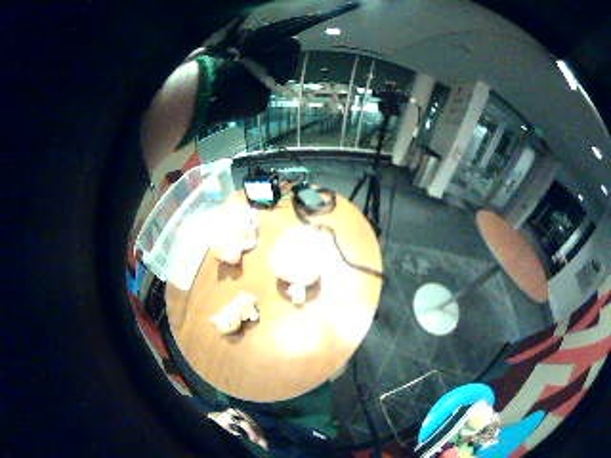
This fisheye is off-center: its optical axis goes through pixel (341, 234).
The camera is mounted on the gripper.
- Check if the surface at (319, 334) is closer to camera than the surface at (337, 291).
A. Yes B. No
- A
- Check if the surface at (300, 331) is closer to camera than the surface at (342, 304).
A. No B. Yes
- B
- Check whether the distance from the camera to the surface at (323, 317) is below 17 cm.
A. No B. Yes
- A
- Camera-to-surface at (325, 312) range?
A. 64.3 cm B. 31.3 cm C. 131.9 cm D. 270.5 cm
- B
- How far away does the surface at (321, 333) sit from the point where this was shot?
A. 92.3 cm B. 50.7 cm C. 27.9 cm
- C
